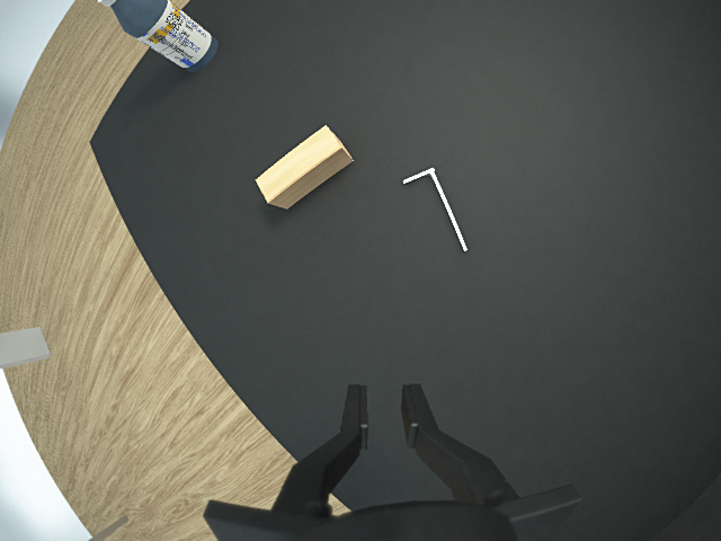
1. Distance between the bottle at (x=166, y=30) and the hex key at (x=444, y=202) please
Answer in a sentence.
The straight-line distance between the bottle at (x=166, y=30) and the hex key at (x=444, y=202) is 34.3 cm.
2. If I'm looking through this camera, how far away is the block at (x=303, y=169)? Answer in a sentence.
Relative to the camera, the block at (x=303, y=169) sits at a depth of 24.2 cm.
3. How far away does the bottle at (x=166, y=30) sit from the point where this was shot? Answer in a sentence.
The estimated depth of the bottle at (x=166, y=30) from the camera is 23.1 cm.
4. I'd like the distance from the camera to the hex key at (x=444, y=202). Answer in a sentence.
From the viewpoint of this photo, the hex key at (x=444, y=202) is 24.9 cm away.
5. What's the depth of the spot at pixel (x=338, y=76) in this frame? Answer in a sentence.
The distance from the camera to the spot at pixel (x=338, y=76) is 27.1 cm.
